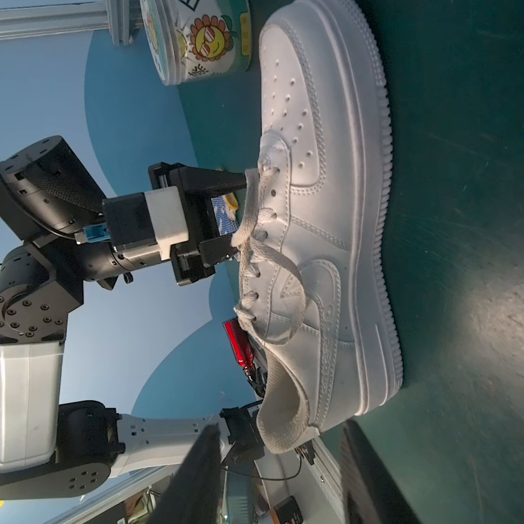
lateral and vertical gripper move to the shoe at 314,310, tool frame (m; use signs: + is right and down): 0.027, 0.032
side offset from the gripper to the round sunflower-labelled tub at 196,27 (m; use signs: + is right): -0.064
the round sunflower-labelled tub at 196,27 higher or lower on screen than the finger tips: higher
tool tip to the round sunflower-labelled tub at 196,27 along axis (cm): 27.1
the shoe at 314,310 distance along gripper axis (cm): 10.3
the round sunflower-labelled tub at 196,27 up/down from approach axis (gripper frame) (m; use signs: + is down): -0.128
